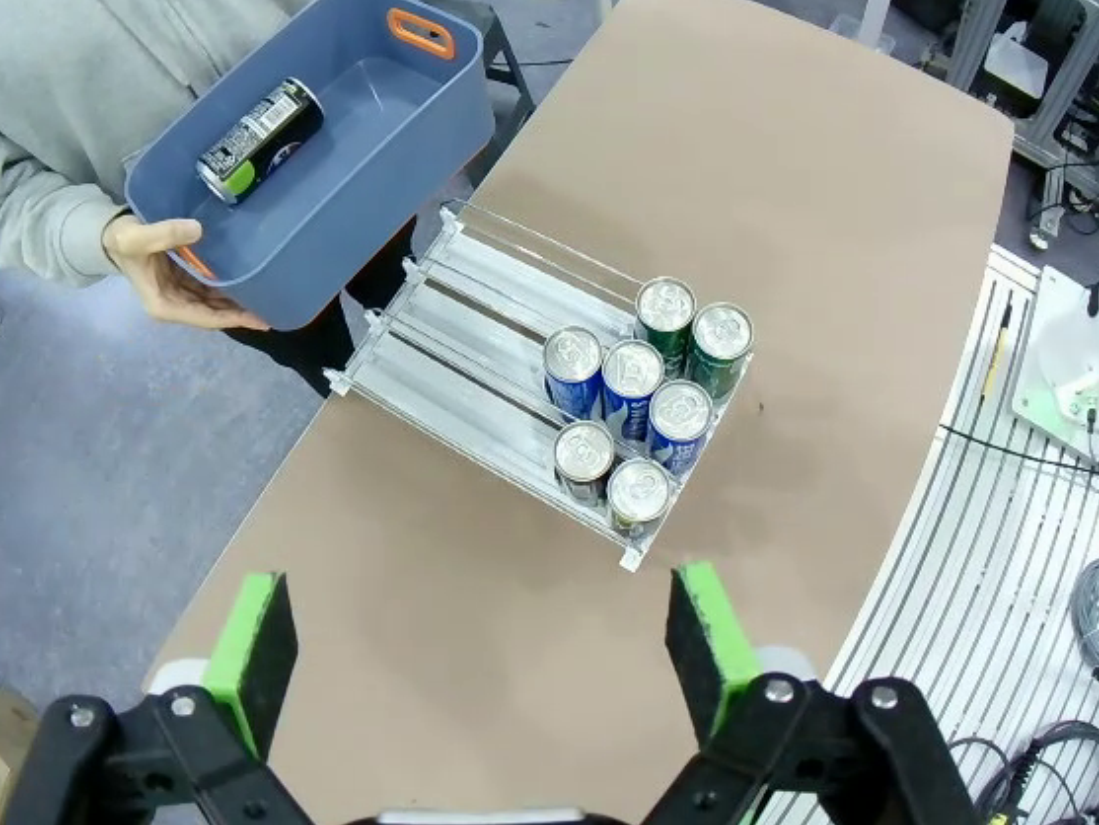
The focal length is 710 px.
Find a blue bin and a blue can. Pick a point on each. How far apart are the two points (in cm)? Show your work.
Blue bin: at (393, 68), depth ≈ 62.0 cm
Blue can: at (573, 350), depth ≈ 59.2 cm
Gap in the image plane ≈ 30.8 cm
Depth gap = 62.0 − 59.2 = 2.8 cm
Straight-line distance = √(gap in the image plane² + depth gap²) = √(30.8² + 2.8²) = 30.9 cm
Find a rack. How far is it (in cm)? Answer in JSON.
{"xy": [446, 360], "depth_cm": 75.7}
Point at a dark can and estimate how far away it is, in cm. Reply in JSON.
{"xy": [289, 117], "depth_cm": 55.8}
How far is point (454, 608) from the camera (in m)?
0.66
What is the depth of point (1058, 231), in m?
1.54
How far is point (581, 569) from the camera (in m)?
0.66
